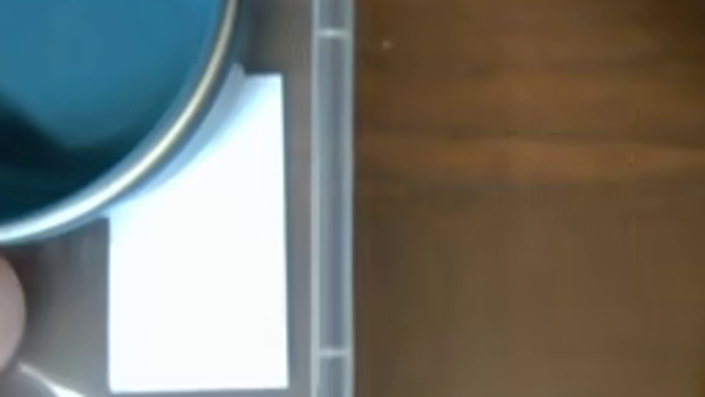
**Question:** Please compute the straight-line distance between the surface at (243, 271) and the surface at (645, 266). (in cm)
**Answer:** about 15.8 cm

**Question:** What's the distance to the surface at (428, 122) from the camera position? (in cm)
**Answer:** about 36.0 cm

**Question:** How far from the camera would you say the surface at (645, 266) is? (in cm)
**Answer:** about 34.0 cm

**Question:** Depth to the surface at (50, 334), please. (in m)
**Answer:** about 0.368 m

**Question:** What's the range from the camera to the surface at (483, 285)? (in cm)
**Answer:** about 34.9 cm

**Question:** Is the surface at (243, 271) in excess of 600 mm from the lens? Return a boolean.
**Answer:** false

